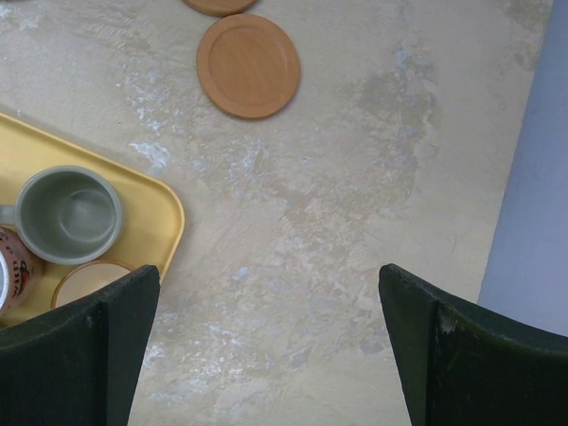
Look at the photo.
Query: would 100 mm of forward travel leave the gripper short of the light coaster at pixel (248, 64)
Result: Yes
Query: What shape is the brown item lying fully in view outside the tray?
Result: It is a flat, round disc.
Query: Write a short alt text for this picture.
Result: Overhead view from a gripper of mugs in a yellow tray beside brown discs on a mottled surface.
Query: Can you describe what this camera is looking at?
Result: The camera looks down on a mottled beige and grey surface, with the dark tips of a gripper at the bottom corners. On the left is a yellow tray holding a grey-green mug, a brown mug and a round, light-coloured item. Round brown discs lie near the top, and a plain bluish-grey strip runs down the right side.
